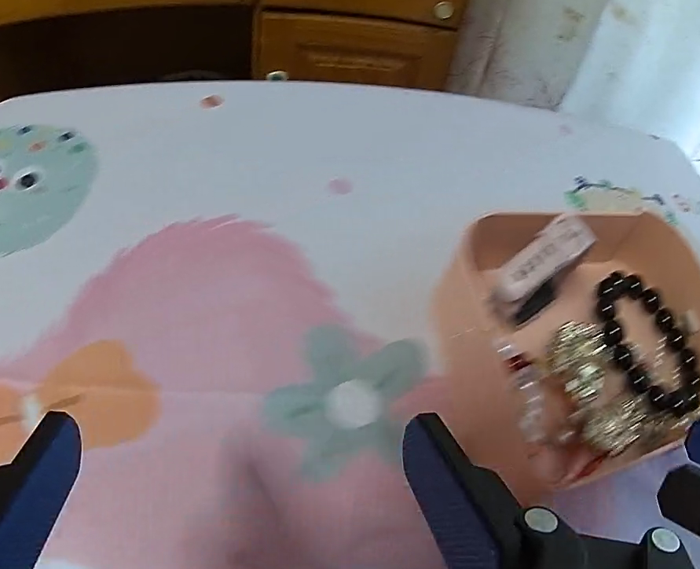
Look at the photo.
Where along the depth axis is point (425, 29), counting from the camera? That's 728 millimeters.
How far would I have to move to get from point (262, 110) to point (425, 29) in a straight line? My estimate is 550 millimeters.
Would you say point (262, 110) is behind point (644, 219), depth-wise, from the camera's view? (yes/no) Yes
From where the camera sits, does point (410, 549) lie nearer than point (286, 28)? (yes/no) Yes
